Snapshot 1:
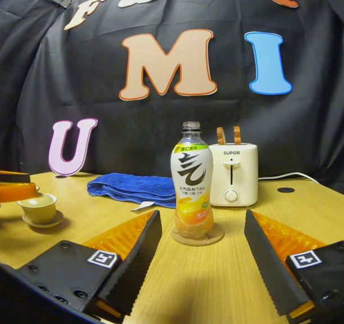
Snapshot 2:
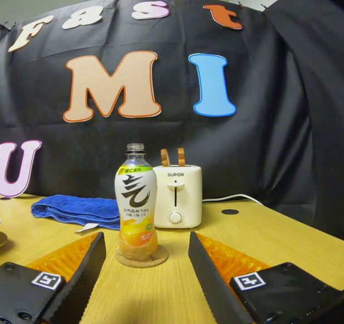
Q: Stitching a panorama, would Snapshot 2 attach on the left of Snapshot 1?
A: no
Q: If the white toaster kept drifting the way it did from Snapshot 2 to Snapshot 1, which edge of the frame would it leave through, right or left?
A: right
